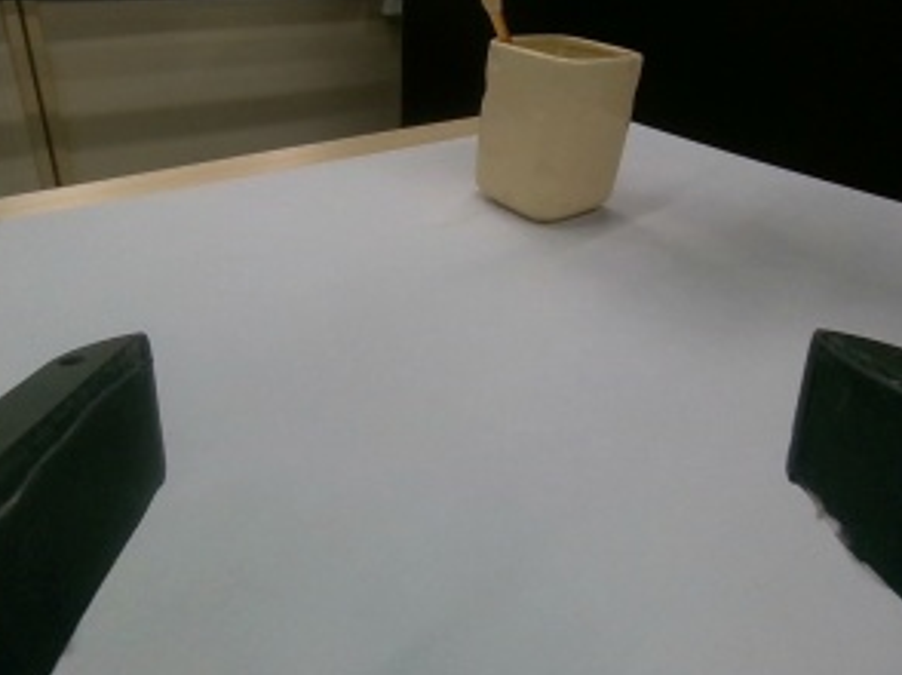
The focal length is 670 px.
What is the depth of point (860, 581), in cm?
22.3
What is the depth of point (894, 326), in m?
0.374
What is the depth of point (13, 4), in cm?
125.5
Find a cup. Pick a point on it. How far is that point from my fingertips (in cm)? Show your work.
Where the fingertips would meet: pixel (465, 358), depth: about 11.4 cm
Cup: pixel (556, 124), depth: about 42.2 cm
Ahead = object depth - fingertip depth = 42.2 - 11.4 = 30.8 cm
Right of the fingertips: about 8.4 cm
Down from the fingertips: about -12.8 cm
Total distance = sqrt(ahead^2 + right^2 + down^2) = sqrt(30.8^2 + 8.4^2 + (-12.8)^2) = 34.4 cm
